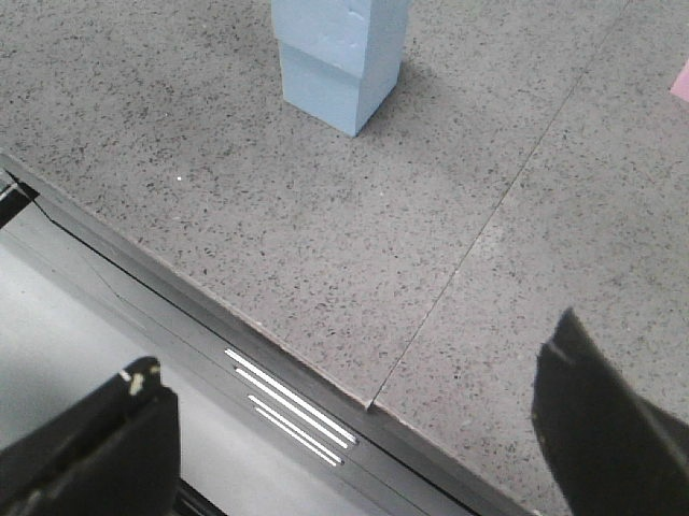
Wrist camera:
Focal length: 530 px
Determine the lateral and vertical displacement of the end effector required to align it with the blue block in the gripper's own frame.
A) left by 0.5 centimetres, then up by 7.1 centimetres B) left by 0.5 centimetres, then down by 7.1 centimetres
A
distance camera the blue block
A) 8.4 centimetres B) 19.5 centimetres C) 29.7 centimetres D) 12.8 centimetres
C
